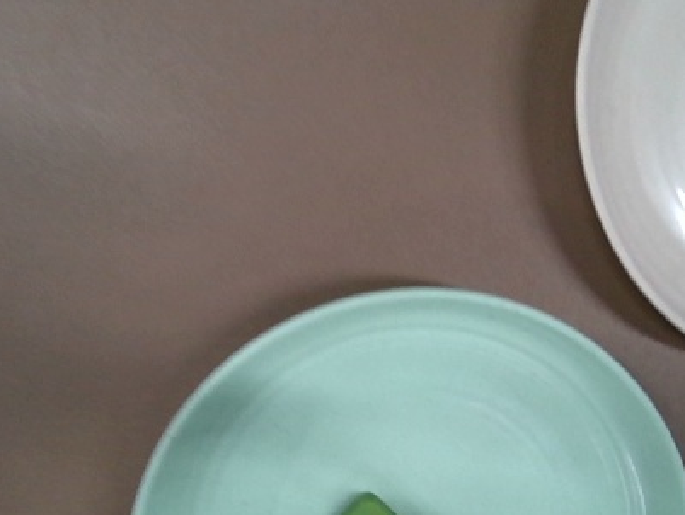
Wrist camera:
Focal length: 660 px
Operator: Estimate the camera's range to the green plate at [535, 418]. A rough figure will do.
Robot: 229 millimetres.
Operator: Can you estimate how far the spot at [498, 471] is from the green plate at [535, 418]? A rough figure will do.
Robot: 24 millimetres.
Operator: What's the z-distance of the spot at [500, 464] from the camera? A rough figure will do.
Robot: 232 millimetres.
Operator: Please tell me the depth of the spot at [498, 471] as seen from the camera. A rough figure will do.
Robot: 232 millimetres.
